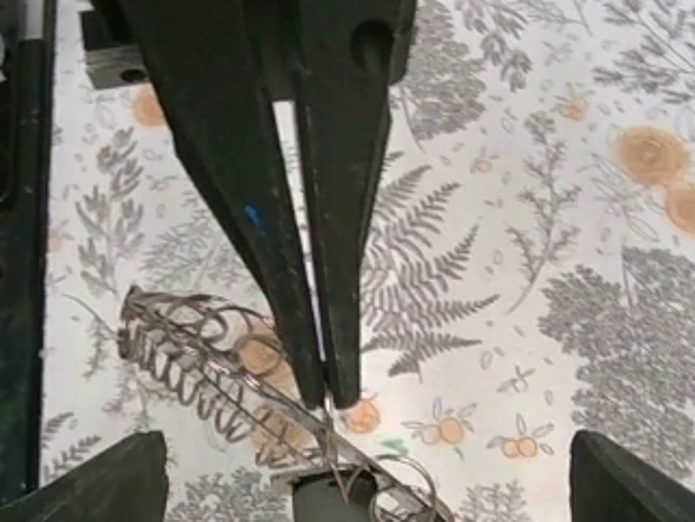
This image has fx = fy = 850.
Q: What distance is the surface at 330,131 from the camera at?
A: It's about 16.1 cm away.
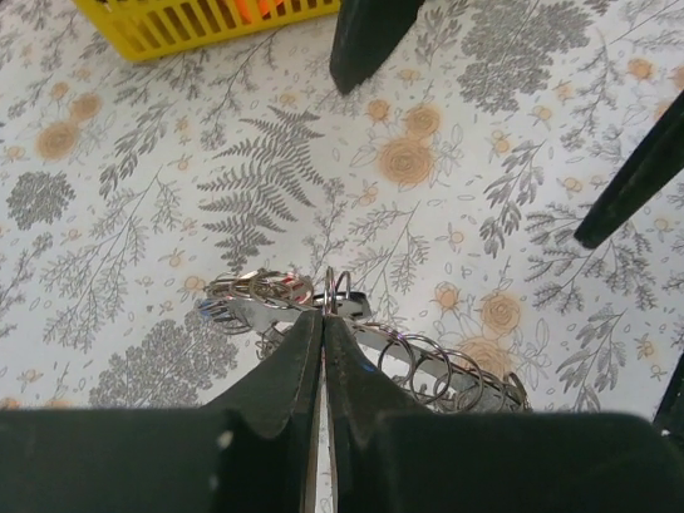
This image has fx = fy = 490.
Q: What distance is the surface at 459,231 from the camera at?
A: It's about 37.7 cm away.
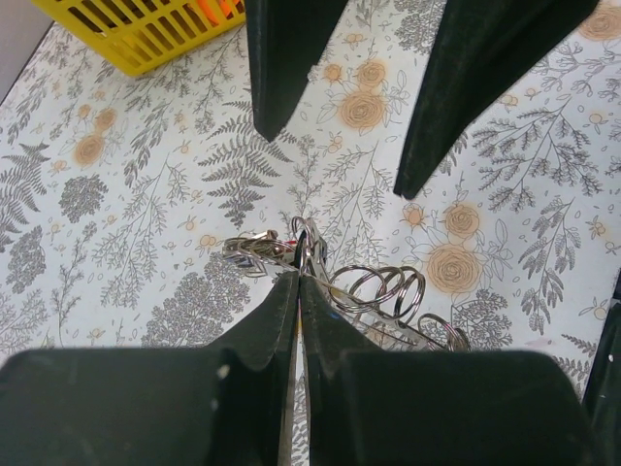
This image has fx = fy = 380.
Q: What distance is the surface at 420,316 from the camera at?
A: It's about 29.5 cm away.
